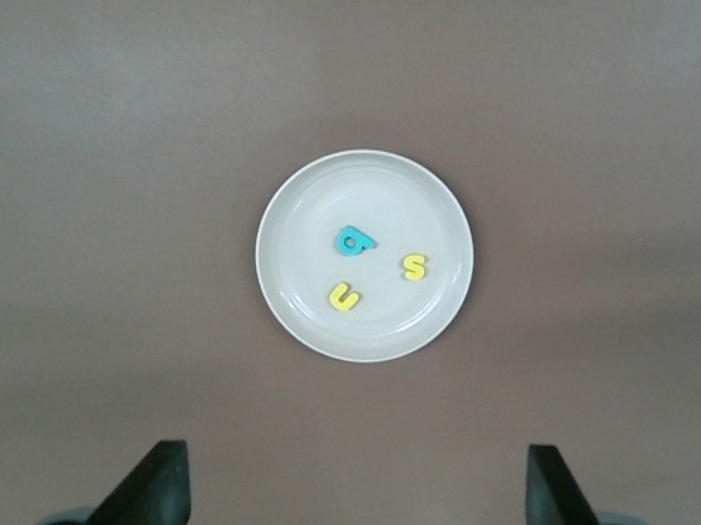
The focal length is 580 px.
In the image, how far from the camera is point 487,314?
550 millimetres

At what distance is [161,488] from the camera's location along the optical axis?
13.8 cm

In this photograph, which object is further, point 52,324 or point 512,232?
point 52,324

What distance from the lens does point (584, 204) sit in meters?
0.519

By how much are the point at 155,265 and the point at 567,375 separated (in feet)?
1.369

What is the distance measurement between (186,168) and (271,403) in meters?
0.245

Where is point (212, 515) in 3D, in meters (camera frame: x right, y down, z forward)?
(-0.145, 0.267, 0.627)

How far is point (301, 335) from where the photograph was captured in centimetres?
55.5

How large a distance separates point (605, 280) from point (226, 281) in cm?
36.4

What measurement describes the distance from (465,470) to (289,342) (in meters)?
0.222

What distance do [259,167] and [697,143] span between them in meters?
0.405

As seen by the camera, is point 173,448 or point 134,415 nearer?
point 173,448

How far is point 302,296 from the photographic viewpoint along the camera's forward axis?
559 mm

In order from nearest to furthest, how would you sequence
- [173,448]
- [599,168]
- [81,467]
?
1. [173,448]
2. [599,168]
3. [81,467]

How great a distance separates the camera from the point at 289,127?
534 mm

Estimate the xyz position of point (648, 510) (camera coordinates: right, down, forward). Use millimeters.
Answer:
(308, 258, 574)

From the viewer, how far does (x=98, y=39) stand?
53.6cm

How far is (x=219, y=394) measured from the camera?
1.958ft

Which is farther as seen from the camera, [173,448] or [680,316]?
[680,316]

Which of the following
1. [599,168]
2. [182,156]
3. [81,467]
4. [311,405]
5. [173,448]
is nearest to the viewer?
[173,448]

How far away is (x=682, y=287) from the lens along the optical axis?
52.5cm

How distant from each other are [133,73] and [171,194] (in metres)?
0.114

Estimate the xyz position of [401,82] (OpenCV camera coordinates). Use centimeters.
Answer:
(4.6, -16.3, 51.5)
